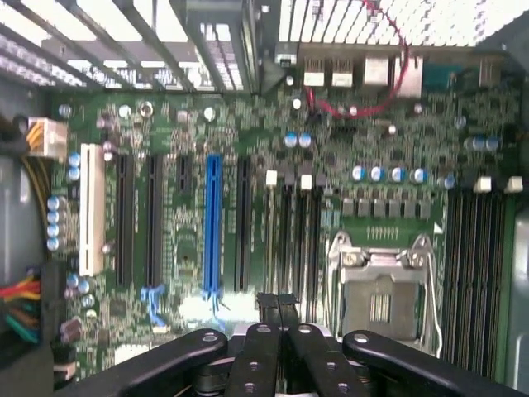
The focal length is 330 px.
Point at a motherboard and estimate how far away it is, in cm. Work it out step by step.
Location: (201, 203)
Endpoints: (51, 235), (447, 208)
Size in pixels = √((447 − 51)² + (235 − 208)²) = 397 px
Real size ≈ 27.2 cm
Depth = focal length × real size ÷ size in pixels = 330 × 27.2 ÷ 397 = 22.6 cm
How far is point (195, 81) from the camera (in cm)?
20.0
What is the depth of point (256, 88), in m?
0.21
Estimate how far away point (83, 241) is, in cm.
21.3
